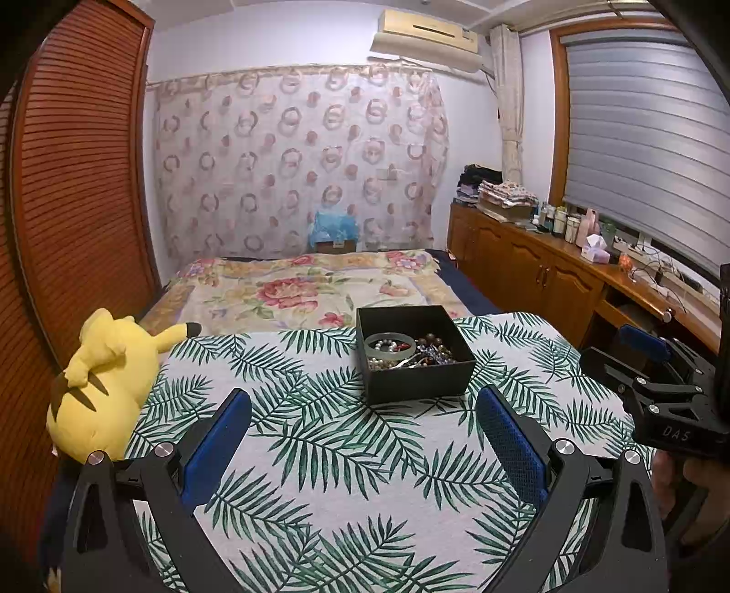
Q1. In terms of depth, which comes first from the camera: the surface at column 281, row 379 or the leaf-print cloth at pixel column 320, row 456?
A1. leaf-print cloth at pixel column 320, row 456

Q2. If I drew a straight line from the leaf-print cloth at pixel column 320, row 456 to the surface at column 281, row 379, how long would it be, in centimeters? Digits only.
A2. 12.5

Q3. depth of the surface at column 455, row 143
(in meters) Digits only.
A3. 1.934

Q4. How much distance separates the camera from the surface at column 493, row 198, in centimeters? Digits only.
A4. 162.9

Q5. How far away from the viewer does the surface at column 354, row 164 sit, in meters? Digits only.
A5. 1.909

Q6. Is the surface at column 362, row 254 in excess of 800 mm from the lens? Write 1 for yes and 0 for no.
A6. 1

